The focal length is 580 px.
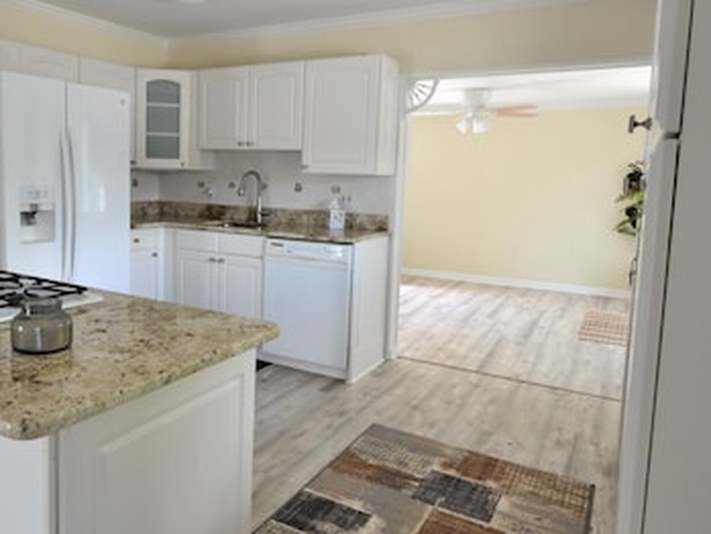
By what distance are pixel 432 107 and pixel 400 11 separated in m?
3.16

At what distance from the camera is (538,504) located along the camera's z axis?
8.65 ft

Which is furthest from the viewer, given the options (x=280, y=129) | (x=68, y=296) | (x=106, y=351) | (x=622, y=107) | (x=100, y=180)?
(x=622, y=107)

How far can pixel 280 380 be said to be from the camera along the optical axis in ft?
12.5

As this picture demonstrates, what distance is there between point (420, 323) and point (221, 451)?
4373 mm

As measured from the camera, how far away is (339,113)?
12.8 ft

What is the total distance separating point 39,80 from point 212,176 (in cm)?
194

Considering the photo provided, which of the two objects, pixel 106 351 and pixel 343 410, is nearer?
pixel 106 351

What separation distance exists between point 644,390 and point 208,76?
4127 millimetres

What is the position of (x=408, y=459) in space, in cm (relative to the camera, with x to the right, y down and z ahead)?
(22, 91, 290)

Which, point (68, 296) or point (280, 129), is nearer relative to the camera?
point (68, 296)

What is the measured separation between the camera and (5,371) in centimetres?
102

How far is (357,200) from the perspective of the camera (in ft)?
14.2

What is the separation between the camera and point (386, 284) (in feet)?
14.1

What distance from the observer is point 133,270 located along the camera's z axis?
3989mm

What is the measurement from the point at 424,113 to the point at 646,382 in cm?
728

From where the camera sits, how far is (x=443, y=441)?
10.3 ft

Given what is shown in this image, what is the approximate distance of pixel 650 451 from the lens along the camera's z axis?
79cm

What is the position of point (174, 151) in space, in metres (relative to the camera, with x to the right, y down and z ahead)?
(-1.45, -0.92, 4.39)

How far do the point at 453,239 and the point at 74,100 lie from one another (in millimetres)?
5810

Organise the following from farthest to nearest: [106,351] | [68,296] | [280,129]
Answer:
1. [280,129]
2. [68,296]
3. [106,351]

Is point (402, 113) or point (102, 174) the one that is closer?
point (102, 174)

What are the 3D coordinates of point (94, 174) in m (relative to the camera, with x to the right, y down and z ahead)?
(-1.62, -0.58, 3.33)
